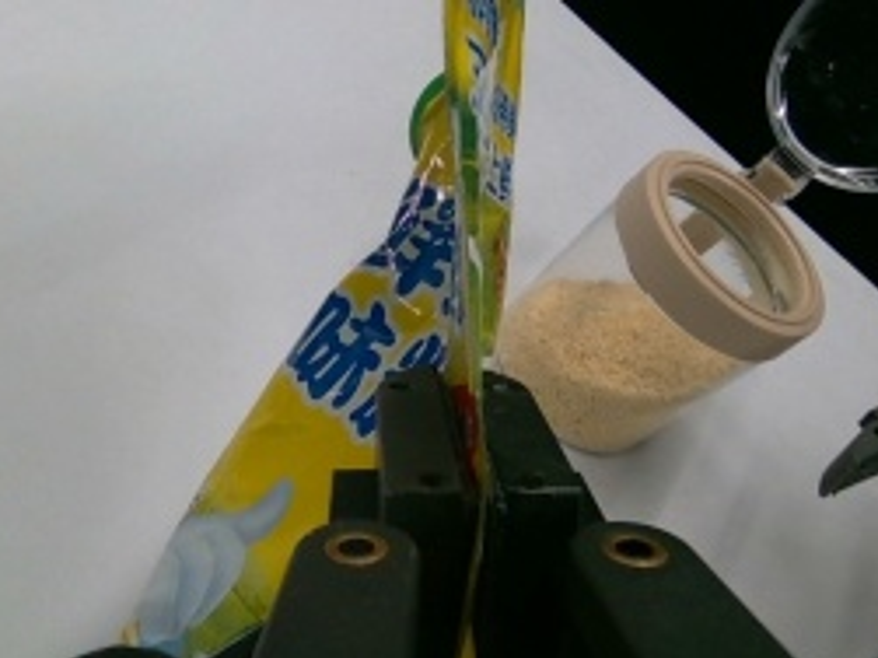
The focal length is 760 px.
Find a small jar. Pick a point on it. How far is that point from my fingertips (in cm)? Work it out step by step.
Where the fingertips would meet: at (438, 433), depth: about 11.2 cm
Small jar: at (676, 295), depth: about 24.0 cm
Ahead = object depth - fingertip depth = 24.0 - 11.2 = 12.8 cm
Right of the fingertips: about 8.7 cm
Down from the fingertips: about -4.2 cm
Straight-line distance = sqrt(ahead^2 + right^2 + down^2) = sqrt(12.8^2 + 8.7^2 + (-4.2)^2) = 16.0 cm
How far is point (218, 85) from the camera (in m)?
0.319
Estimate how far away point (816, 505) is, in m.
0.361
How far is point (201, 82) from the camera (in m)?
0.315
